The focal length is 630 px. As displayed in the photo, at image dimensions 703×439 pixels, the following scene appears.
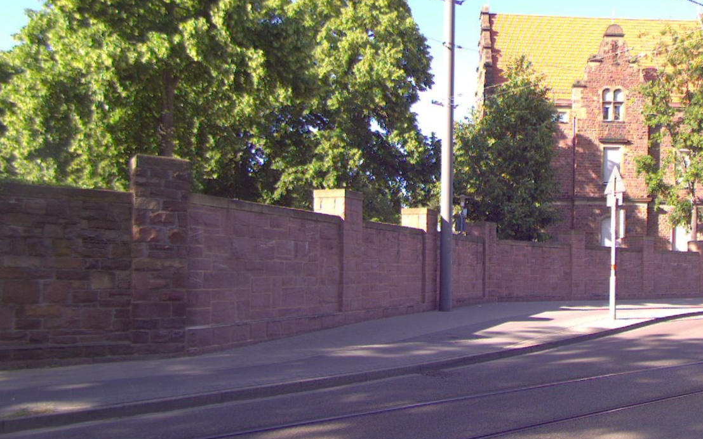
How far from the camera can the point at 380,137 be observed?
34759mm

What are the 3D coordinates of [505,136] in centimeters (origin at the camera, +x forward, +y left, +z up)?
(2739, -687, 360)

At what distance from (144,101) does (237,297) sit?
1045 centimetres

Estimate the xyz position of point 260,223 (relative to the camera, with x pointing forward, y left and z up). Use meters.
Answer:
(11.07, 1.50, -0.08)

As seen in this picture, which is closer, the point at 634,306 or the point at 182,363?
the point at 182,363

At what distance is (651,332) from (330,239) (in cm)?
729

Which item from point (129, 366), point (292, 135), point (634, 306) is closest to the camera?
point (129, 366)

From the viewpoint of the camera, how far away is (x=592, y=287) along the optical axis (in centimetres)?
2404

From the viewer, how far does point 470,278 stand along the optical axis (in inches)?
781

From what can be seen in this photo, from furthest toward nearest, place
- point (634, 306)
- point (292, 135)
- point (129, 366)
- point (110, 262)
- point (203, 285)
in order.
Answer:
point (292, 135)
point (634, 306)
point (203, 285)
point (110, 262)
point (129, 366)

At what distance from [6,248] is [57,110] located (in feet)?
35.4

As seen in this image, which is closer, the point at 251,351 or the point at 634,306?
the point at 251,351

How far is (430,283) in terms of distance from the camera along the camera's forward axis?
1689 centimetres

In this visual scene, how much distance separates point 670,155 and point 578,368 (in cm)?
3887

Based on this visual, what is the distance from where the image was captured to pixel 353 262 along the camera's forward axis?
44.2 ft

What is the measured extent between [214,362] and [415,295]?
27.5 ft

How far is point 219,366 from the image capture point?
27.6 feet

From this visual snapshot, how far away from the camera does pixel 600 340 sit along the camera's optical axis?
11.5 m

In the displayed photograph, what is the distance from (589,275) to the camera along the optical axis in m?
24.0

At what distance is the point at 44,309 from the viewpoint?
350 inches

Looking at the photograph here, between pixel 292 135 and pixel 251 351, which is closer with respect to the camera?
pixel 251 351

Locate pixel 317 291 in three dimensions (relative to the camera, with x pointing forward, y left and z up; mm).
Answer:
(12451, 633, -1357)

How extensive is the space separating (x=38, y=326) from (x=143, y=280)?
1.37m
